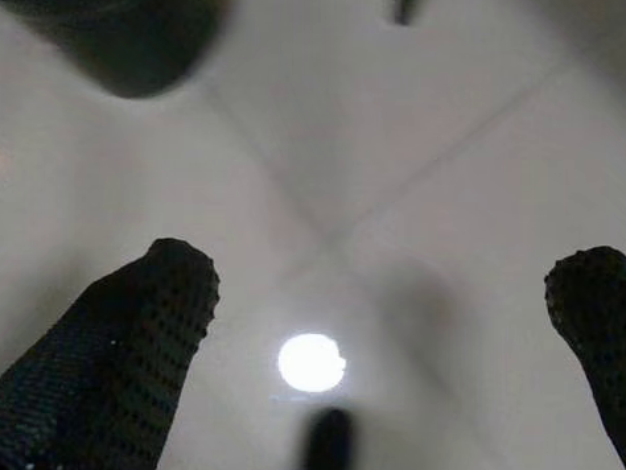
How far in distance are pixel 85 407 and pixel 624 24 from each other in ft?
3.022

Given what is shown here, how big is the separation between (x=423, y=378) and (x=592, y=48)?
1.808 ft

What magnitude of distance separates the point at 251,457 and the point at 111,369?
1.880 ft

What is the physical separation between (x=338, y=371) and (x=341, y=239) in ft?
0.501

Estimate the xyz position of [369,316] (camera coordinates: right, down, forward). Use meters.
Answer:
(0.065, 0.094, 0.625)

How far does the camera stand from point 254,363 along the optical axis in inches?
24.38

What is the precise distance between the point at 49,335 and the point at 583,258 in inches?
3.21

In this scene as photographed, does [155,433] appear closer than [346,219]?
Yes

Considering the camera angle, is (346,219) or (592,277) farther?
(346,219)

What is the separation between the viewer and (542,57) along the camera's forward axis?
0.749 m

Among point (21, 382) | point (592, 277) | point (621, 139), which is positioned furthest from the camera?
point (621, 139)

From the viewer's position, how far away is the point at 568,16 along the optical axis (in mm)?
760

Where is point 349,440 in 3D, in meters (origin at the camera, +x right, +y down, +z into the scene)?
(0.040, 0.226, 0.595)

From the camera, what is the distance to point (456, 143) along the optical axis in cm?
67.8

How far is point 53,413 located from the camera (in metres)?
0.060

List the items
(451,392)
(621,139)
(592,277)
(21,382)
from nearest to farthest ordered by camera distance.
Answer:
(21,382) < (592,277) < (451,392) < (621,139)

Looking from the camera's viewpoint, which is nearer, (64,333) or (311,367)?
(64,333)

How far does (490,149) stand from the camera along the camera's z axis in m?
0.690

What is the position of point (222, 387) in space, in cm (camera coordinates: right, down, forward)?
(-10.1, 17.1, 61.5)

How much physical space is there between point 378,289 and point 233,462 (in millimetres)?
247

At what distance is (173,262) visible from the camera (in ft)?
0.284

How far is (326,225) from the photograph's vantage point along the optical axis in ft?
2.120

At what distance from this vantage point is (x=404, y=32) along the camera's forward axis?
28.35 inches
